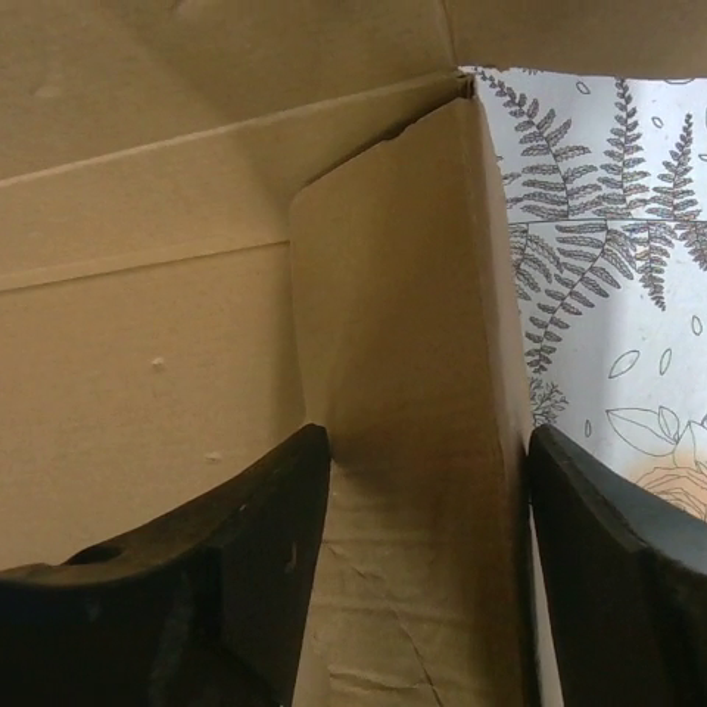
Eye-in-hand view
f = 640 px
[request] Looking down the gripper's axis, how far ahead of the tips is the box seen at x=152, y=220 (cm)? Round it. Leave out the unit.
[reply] 6
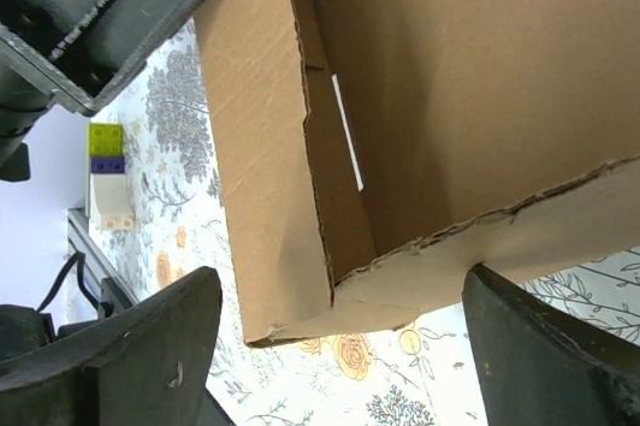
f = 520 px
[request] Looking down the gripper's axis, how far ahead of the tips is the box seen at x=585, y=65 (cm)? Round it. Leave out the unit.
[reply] 5
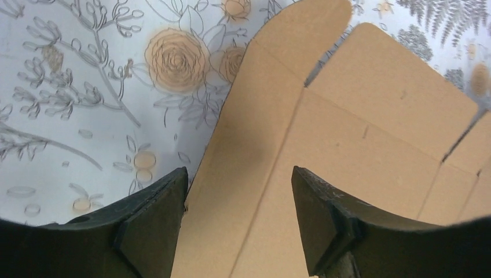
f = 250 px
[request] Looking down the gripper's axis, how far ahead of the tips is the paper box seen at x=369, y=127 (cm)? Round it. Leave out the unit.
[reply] 6
